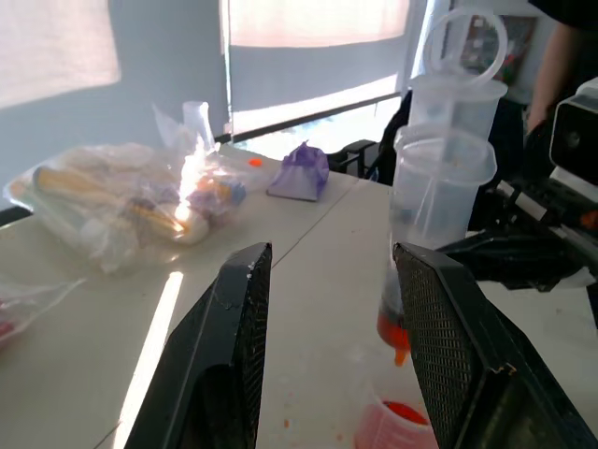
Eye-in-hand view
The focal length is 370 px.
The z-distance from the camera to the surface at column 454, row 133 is 158 millimetres.
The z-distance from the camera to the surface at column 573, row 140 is 188 millimetres.
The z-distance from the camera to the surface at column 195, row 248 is 518 millimetres.
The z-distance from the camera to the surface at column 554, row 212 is 190 millimetres.
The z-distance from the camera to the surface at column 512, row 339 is 63 millimetres.
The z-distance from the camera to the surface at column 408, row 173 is 171 millimetres.
